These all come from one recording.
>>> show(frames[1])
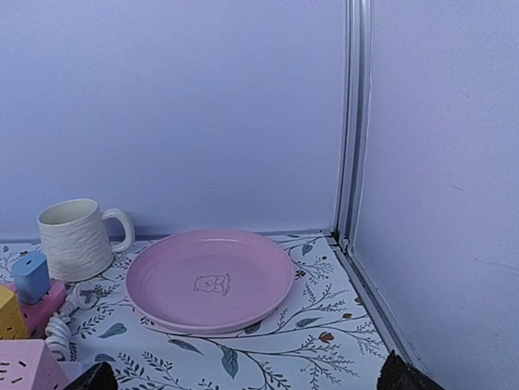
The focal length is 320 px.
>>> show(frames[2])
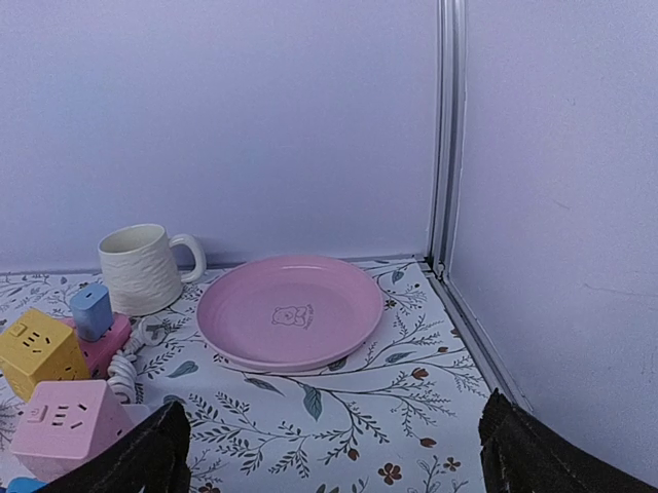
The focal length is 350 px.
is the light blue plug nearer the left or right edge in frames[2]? left
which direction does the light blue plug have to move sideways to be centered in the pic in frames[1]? right
